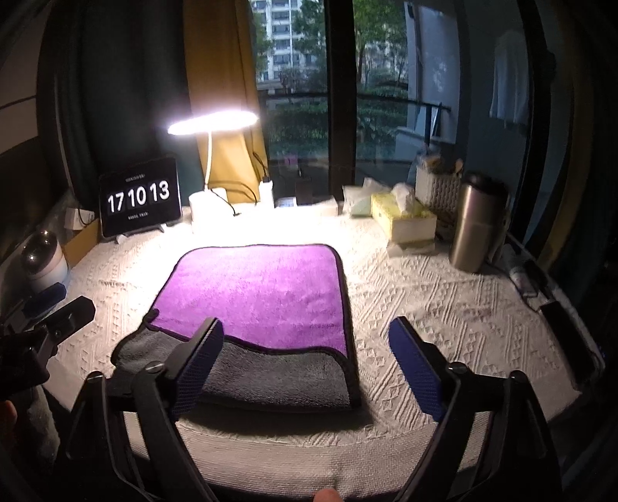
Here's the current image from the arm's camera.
Pixel [377, 115] is how far from pixel [482, 233]? Report lengths in cm.
231.5cm

In three-dimensional space, how far apart are the tissue box near [404, 220] and the steel flask near [475, 228]? Report lengths in cm.
12.6cm

From the camera's point of view, is pixel [241, 261] more than 17cm away? (Y/N)
Y

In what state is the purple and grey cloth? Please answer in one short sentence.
The cloth is laid flat with its near edge folded over, showing the grey side.

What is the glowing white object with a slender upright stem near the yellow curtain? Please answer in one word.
Lamp

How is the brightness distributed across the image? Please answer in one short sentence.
The middle of the scene is brightly lit, while the edges are dark.

